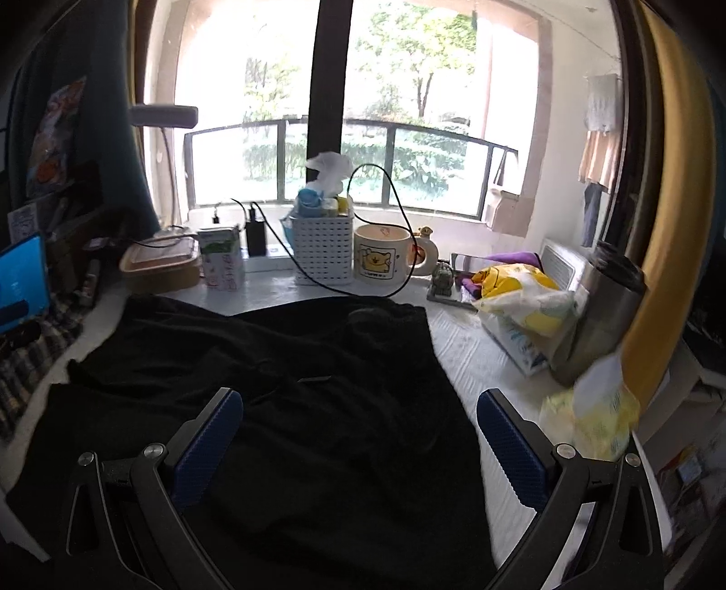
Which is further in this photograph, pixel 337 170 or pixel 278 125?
pixel 278 125

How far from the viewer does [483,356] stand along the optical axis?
32.2 centimetres

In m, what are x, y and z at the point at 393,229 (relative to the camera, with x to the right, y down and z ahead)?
(0.057, -0.142, 0.476)

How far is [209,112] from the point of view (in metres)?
1.430

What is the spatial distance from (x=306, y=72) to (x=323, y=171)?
1662 millimetres

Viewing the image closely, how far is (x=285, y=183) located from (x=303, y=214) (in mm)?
1680

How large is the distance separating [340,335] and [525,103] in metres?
2.254

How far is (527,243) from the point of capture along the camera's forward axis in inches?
74.73

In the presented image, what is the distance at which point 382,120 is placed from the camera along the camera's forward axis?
63.11 inches

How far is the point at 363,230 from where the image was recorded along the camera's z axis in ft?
1.520

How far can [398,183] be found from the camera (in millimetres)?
1883

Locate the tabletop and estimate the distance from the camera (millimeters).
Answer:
(477,354), 323 millimeters

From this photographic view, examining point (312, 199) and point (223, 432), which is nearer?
point (223, 432)

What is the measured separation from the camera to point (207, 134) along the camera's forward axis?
1529 mm

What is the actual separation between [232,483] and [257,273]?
386 mm

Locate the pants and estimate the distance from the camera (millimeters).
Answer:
[272,386], 248 millimeters

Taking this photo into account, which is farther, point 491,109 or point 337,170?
point 491,109

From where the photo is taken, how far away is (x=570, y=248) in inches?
64.33

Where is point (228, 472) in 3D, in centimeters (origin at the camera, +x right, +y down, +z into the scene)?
(-10.1, 12.4, 16.9)
